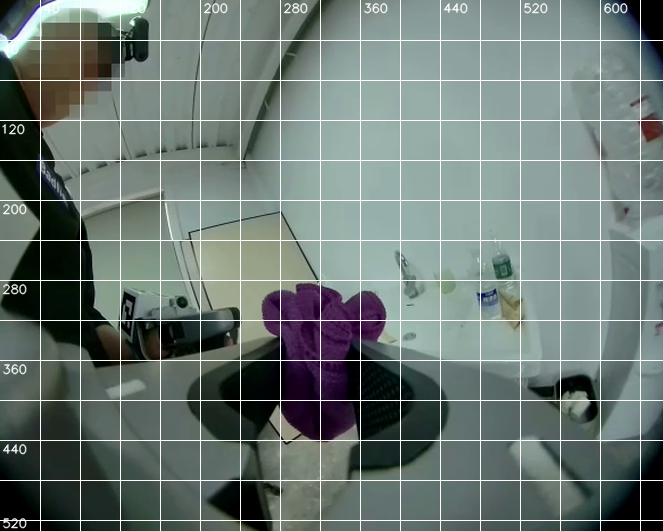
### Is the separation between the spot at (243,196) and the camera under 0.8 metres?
Nope

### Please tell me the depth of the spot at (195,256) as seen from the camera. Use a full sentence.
Looking through the camera, the spot at (195,256) is about 1.14 metres away.

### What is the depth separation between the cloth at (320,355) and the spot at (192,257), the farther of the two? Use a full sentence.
How much farther the spot at (192,257) is than the cloth at (320,355) from the camera: 1.21 metres.

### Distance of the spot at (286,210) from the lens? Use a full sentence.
The depth at the spot at (286,210) is 1.62 metres.

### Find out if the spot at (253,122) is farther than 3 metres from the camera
Nope

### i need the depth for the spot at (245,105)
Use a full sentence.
The depth at the spot at (245,105) is 1.24 metres.

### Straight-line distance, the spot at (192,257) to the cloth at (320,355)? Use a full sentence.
The distance separating the spot at (192,257) and the cloth at (320,355) is roughly 1.75 metres.

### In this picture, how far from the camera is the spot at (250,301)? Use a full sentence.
Relative to the camera, the spot at (250,301) sits at a depth of 1.25 metres.

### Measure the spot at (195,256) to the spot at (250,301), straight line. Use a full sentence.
The distance separating the spot at (195,256) and the spot at (250,301) is roughly 0.58 metres.

